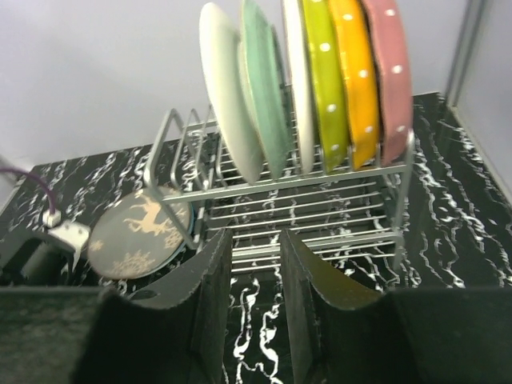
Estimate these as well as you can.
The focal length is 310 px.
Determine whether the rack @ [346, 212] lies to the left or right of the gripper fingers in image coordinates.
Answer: right
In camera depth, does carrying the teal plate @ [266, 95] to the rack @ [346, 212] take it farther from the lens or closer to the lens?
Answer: farther
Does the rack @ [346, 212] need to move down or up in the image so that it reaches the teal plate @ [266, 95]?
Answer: up
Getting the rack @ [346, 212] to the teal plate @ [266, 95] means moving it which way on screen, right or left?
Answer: left
